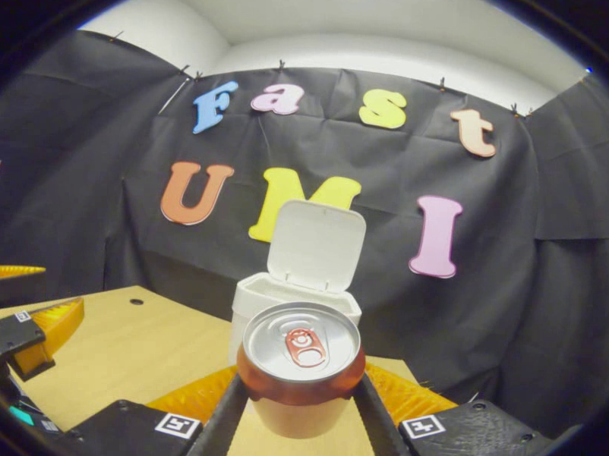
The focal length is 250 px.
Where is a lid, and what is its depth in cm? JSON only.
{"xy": [320, 230], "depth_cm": 50.0}
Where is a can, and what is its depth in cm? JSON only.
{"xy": [299, 353], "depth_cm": 10.2}
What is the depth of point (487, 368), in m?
0.64
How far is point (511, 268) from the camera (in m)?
0.64
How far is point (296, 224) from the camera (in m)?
0.50
